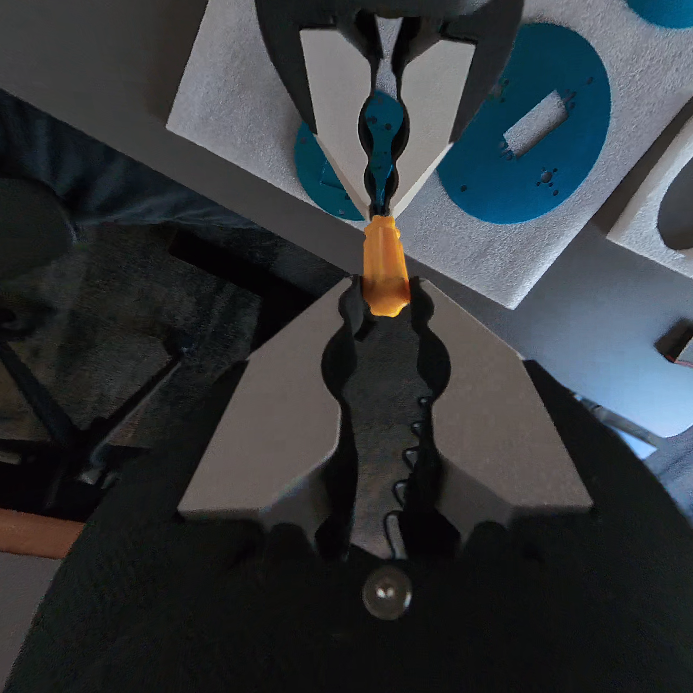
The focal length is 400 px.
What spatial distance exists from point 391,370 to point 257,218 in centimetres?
104.7

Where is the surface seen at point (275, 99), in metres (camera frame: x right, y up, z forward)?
(-0.039, 0.145, 0.226)

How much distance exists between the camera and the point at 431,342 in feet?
0.33

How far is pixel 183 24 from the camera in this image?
20.6cm

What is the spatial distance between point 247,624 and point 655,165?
0.36m

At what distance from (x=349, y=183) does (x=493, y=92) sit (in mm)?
123

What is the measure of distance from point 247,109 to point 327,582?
249mm

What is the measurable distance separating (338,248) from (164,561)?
247 millimetres

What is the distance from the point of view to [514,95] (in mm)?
225

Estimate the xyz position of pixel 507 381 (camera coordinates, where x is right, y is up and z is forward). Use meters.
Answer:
(0.036, -0.007, 0.086)

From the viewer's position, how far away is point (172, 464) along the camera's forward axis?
0.08 m

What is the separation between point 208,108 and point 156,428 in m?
1.31

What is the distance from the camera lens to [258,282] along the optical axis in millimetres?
1045

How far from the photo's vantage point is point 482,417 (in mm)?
78

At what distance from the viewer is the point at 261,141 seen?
240 millimetres

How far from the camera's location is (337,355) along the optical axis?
10.2 centimetres

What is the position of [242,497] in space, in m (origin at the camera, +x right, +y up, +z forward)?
(-0.016, -0.024, 0.070)

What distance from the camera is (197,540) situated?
6.6 centimetres
